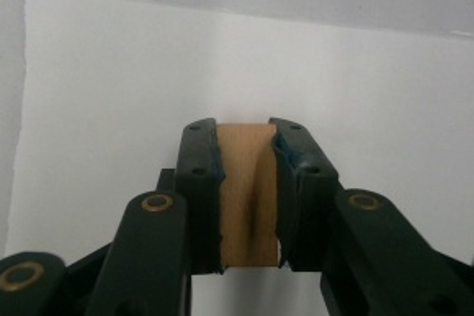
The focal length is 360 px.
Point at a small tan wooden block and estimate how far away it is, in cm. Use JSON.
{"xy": [249, 202], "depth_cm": 9.5}
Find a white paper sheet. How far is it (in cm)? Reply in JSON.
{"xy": [123, 92], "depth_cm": 10.8}
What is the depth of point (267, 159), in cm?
9.5
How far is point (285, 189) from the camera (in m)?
0.086
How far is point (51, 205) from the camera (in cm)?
10.7
